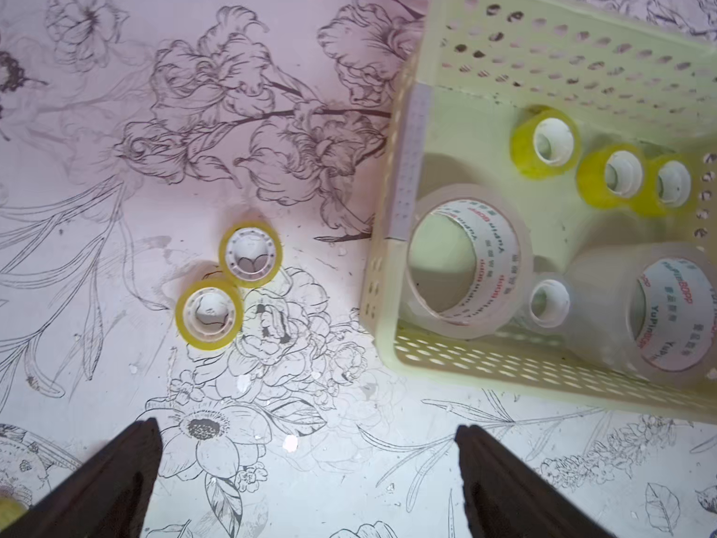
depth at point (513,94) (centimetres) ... 26.9
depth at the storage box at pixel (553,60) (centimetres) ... 23.3
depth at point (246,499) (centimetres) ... 23.1
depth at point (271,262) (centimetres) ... 22.3
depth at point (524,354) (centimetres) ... 28.1
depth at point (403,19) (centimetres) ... 26.1
